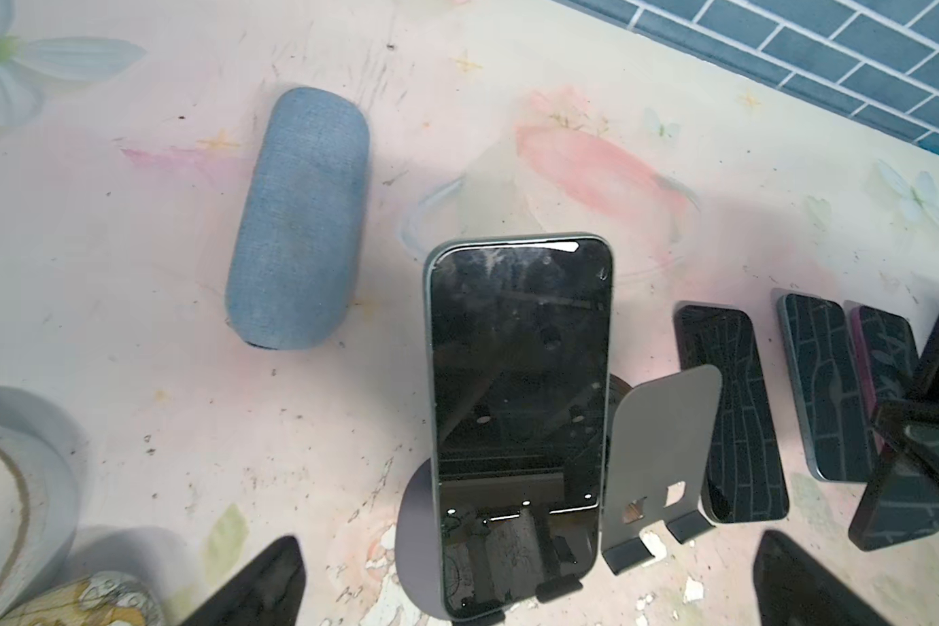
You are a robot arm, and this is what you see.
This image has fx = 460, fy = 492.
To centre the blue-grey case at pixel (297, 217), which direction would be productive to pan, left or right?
left
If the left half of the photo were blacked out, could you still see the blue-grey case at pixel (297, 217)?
no
